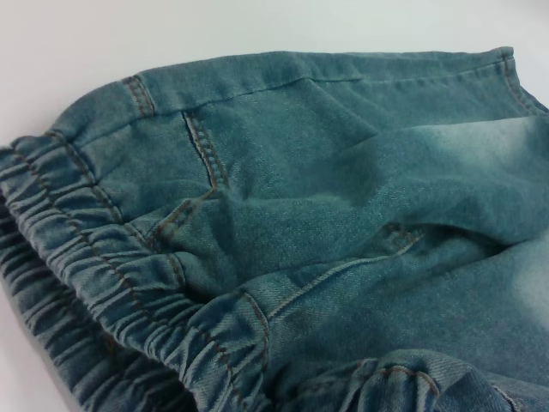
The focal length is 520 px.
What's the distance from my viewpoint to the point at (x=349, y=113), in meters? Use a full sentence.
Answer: The point at (x=349, y=113) sits 0.362 meters from the camera.
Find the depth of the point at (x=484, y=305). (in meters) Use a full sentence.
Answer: In this image, the depth of the point at (x=484, y=305) is roughly 0.307 meters.
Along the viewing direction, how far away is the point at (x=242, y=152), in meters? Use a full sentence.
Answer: Seen from the camera, the point at (x=242, y=152) lies at a depth of 0.305 meters.
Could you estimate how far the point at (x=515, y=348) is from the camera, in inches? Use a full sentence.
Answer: In camera coordinates, the point at (x=515, y=348) has a depth of 11.8 inches.
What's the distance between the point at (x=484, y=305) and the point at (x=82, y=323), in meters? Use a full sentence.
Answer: distance from the point at (x=484, y=305) to the point at (x=82, y=323) is roughly 0.223 meters
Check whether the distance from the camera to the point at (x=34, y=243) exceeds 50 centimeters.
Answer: no
